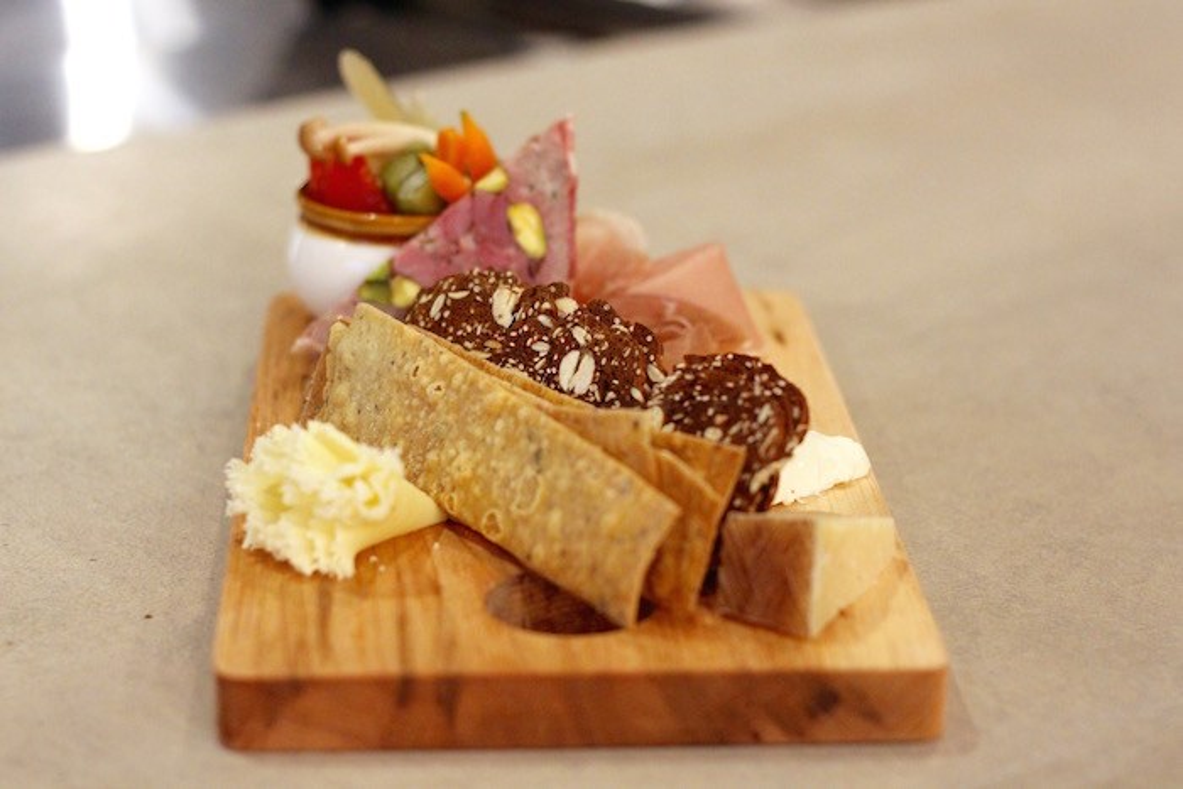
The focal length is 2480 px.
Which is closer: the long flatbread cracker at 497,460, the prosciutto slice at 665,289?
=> The long flatbread cracker
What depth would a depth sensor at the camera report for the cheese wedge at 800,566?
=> 61.4 centimeters
